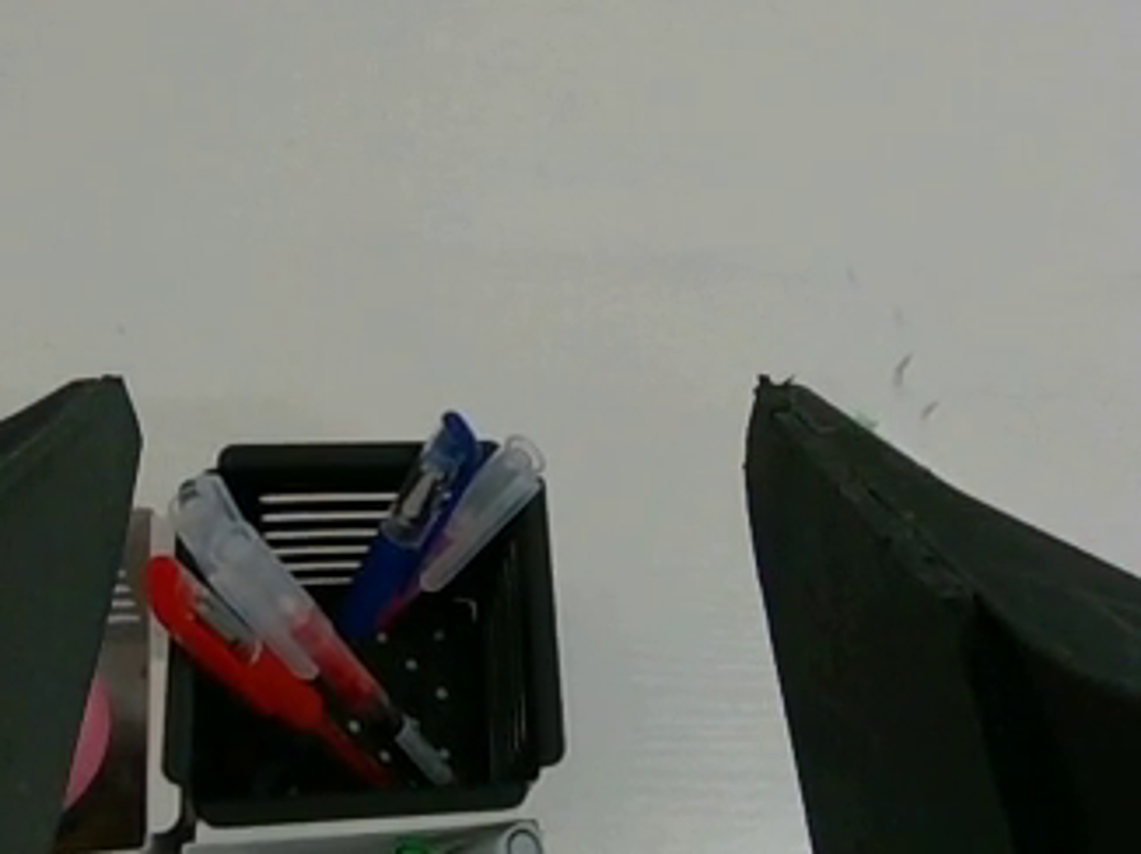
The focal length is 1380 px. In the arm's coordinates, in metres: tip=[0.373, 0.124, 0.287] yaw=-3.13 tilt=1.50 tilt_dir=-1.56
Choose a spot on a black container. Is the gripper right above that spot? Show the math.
Black container: at (463, 663)
Where the gripper would land: (403, 806)
Gap right in the image: about 0.018 m
Gap up in the image: about 0.067 m
Image right, in the arm's axes = (cos(yaw), sin(yaw)) = (cos(-3.13), sin(-3.13)) = (-1.000, -0.012)
Image up, in the arm's axes = (-sin(yaw), cos(yaw)) = (0.012, -1.000)
Move = gap right * image right + gap up * image up = 0.018 * (-1.000, -0.012) + 0.067 * (0.012, -1.000) = (-0.017, -0.067) m
Target = tip + move = (0.373, 0.124) + (-0.017, -0.067) = (0.356, 0.057) m
Distance to move = sqrt((-0.017)^2 + (-0.067)^2) = 0.069 m
Lined up (within 0.02 m)? 0.069 >= 0.02, so no
